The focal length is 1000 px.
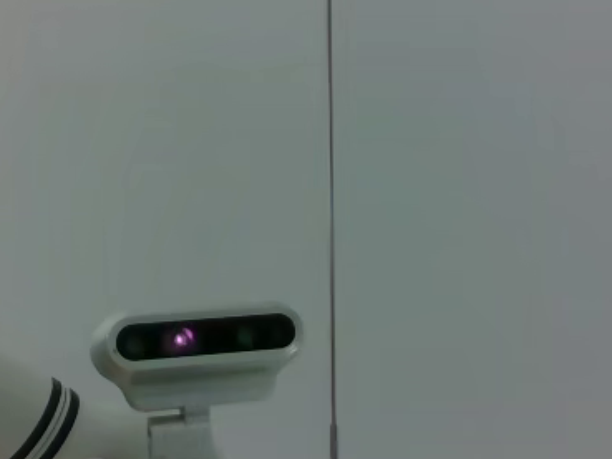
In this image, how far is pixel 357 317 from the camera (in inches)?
30.80

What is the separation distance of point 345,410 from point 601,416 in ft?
0.665

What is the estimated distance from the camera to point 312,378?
776 mm

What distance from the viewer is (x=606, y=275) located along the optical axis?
807mm

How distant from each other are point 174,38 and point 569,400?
0.418 m

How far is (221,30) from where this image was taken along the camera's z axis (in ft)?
2.550

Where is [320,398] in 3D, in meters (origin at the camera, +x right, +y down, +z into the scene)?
(0.012, 0.132, 0.776)

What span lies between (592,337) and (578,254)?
0.067 metres

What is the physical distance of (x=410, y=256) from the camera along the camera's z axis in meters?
0.789

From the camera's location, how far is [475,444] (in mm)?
789

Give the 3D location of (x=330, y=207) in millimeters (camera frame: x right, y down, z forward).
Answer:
(19, -17, 783)

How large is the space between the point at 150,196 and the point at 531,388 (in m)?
0.334

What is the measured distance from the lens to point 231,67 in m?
0.777

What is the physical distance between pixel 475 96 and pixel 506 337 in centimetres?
19.0

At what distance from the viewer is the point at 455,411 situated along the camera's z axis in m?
0.789

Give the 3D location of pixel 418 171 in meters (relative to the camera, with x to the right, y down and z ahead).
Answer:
(0.088, -0.045, 0.792)

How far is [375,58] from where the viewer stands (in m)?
0.791

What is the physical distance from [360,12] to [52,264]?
1.008 ft
